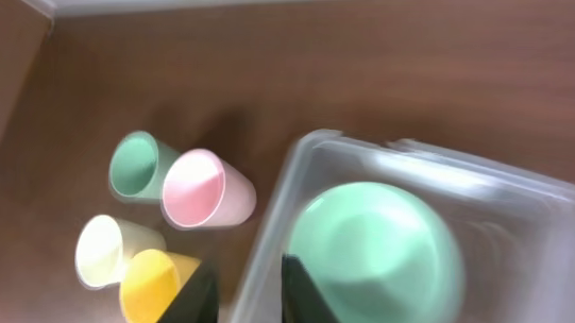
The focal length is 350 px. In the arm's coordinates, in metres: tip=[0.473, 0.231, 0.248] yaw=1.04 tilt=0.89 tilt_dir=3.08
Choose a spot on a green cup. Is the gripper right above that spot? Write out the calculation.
Green cup: at (144, 156)
Where the gripper would land: (377, 273)
Gap right in the picture ≈ -0.250 m
Gap up in the picture ≈ 0.132 m
Picture right, in the arm's axes = (cos(yaw), sin(yaw)) = (cos(1.04), sin(1.04)) = (0.506, 0.862)
Picture up, in the arm's axes = (-sin(yaw), cos(yaw)) = (-0.862, 0.506)
Move = gap right × picture right + gap up × picture up = -0.250 × (0.506, 0.862) + 0.132 × (-0.862, 0.506) = (-0.240, -0.149) m
New position = tip + move = (0.473, 0.231) + (-0.240, -0.149) = (0.233, 0.082) m
Distance to move = √((-0.240)² + (-0.149)²) = 0.282 m
Lined up (within 0.02 m)? 0.282 ≥ 0.02, so no
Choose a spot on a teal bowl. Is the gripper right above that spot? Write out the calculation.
Teal bowl: at (373, 244)
Where the gripper would land: (377, 273)
Gap right in the picture ≈ 0.000 m
Gap up in the picture ≈ 0.022 m
Picture right, in the arm's axes = (cos(yaw), sin(yaw)) = (cos(1.04), sin(1.04)) = (0.506, 0.862)
Picture up, in the arm's axes = (-sin(yaw), cos(yaw)) = (-0.862, 0.506)
Move = gap right × picture right + gap up × picture up = 0.000 × (0.506, 0.862) + 0.022 × (-0.862, 0.506) = (-0.019, 0.011) m
New position = tip + move = (0.473, 0.231) + (-0.019, 0.011) = (0.454, 0.242) m
Distance to move = √((-0.019)² + 0.011²) = 0.022 m
Lined up (within 0.02 m)? 0.022 ≥ 0.02, so no
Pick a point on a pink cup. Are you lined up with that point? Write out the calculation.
Pink cup: at (207, 191)
Where the gripper would land: (377, 273)
Gap right in the picture ≈ -0.165 m
Gap up in the picture ≈ 0.084 m
Picture right, in the arm's axes = (cos(yaw), sin(yaw)) = (cos(1.04), sin(1.04)) = (0.506, 0.862)
Picture up, in the arm's axes = (-sin(yaw), cos(yaw)) = (-0.862, 0.506)
Move = gap right × picture right + gap up × picture up = -0.165 × (0.506, 0.862) + 0.084 × (-0.862, 0.506) = (-0.156, -0.100) m
New position = tip + move = (0.473, 0.231) + (-0.156, -0.100) = (0.317, 0.131) m
Distance to move = √((-0.156)² + (-0.100)²) = 0.185 m
Lined up (within 0.02 m)? 0.185 ≥ 0.02, so no
